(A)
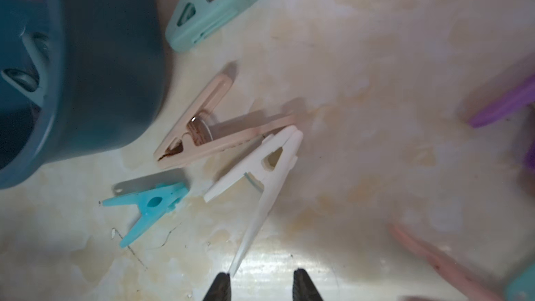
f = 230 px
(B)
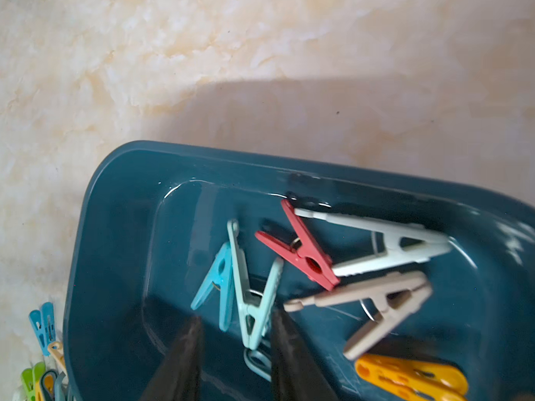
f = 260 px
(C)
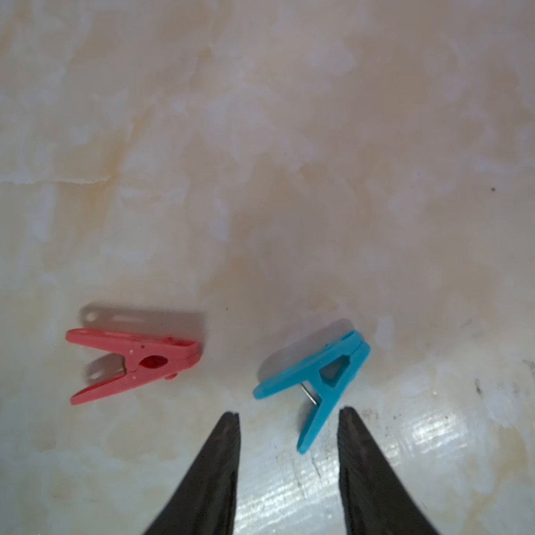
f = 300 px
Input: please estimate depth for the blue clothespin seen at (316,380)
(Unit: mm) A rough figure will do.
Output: The depth is 123 mm.
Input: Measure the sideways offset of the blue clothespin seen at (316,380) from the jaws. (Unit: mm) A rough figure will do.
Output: It comes to 10 mm right.
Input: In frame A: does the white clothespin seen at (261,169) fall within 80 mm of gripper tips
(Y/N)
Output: Y
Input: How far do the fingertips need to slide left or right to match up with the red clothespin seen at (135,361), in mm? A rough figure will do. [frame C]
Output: I'd say 66 mm left.
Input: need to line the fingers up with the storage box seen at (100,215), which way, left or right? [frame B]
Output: I'd say left.
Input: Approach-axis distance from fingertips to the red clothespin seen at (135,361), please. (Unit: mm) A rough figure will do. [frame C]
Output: Around 32 mm forward.
